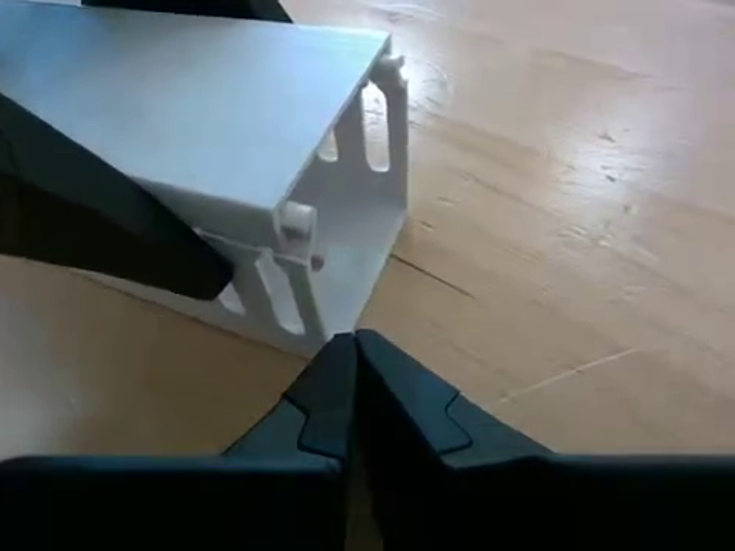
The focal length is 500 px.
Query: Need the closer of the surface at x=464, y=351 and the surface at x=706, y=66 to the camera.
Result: The surface at x=464, y=351 is nearer.
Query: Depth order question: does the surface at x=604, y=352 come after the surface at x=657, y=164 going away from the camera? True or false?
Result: false
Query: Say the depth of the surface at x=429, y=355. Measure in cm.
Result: Roughly 12.3 cm from the viewpoint.
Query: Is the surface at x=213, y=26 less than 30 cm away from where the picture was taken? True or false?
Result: true
